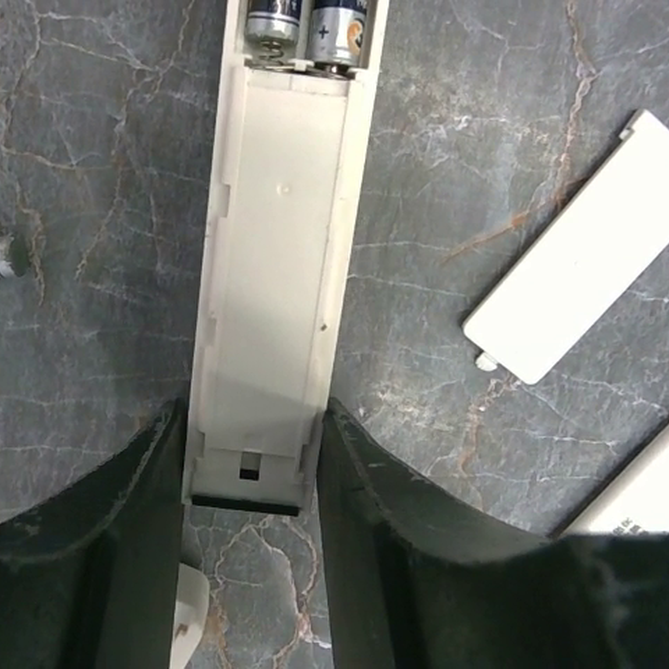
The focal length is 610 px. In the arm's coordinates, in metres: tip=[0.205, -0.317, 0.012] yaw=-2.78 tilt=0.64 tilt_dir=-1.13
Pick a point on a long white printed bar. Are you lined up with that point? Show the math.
Long white printed bar: at (654, 187)
Where the gripper would land, going straight down: (251, 411)
Offset right in the image ≈ 0.089 m
Offset up in the image ≈ 0.055 m
Image right, in the arm's axes = (cos(yaw), sin(yaw)) = (cos(-2.78), sin(-2.78)) = (-0.935, -0.354)
Image up, in the arm's axes = (-sin(yaw), cos(yaw)) = (0.354, -0.935)
Move = offset right · image right + offset up · image up = 0.089 · (-0.935, -0.354) + 0.055 · (0.354, -0.935) = (-0.064, -0.083) m
New position = tip + move = (0.205, -0.317) + (-0.064, -0.083) = (0.141, -0.400) m
Distance to move = √((-0.064)² + (-0.083)²) = 0.105 m
Lined up (within 0.02 m)? 0.105 ≥ 0.02, so no
